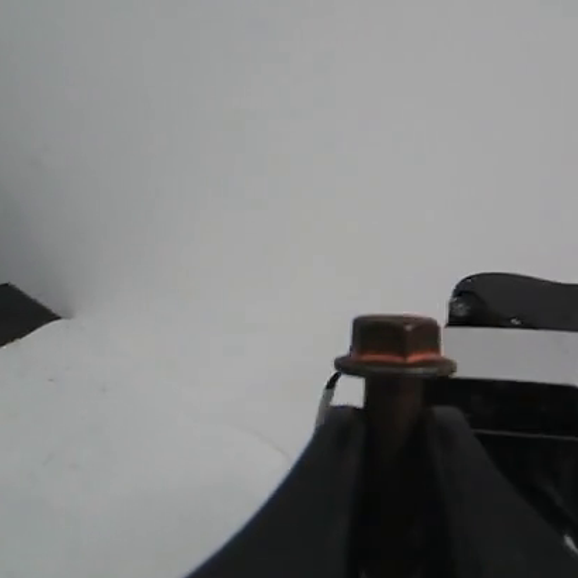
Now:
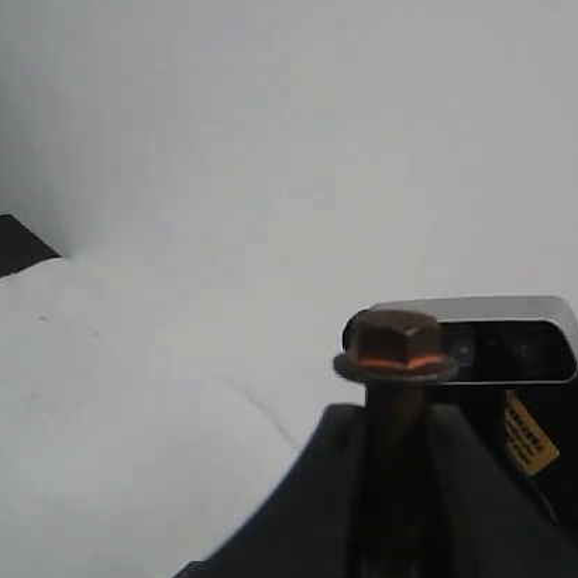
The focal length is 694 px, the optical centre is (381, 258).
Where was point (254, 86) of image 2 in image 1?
[235, 139]
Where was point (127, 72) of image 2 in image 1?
[113, 137]
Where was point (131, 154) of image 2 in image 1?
[123, 214]
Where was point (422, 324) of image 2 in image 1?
moved
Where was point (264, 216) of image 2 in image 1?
[255, 262]
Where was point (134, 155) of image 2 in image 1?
[125, 215]
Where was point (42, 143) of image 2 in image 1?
[36, 211]
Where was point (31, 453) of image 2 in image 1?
[48, 513]
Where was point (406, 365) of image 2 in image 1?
moved
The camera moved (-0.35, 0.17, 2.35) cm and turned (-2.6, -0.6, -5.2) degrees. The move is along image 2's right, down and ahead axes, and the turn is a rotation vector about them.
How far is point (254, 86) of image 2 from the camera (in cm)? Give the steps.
Match in image 1: (235, 139)
Lens distortion: small
With the camera's turn undone = (235, 139) rotated by (2.6, 0.6, 5.2) degrees = (254, 94)
Shift in y = 94 - 86 = 8 px, too small to triangulate
Depth ≈ 61.4 cm
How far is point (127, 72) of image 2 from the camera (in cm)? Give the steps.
Match in image 1: (113, 137)
Lens distortion: small
With the camera's turn undone = (113, 137) rotated by (2.6, 0.6, 5.2) degrees = (132, 81)
Shift in y = 81 - 72 = 9 px, too small to triangulate
Depth ≈ 63.3 cm
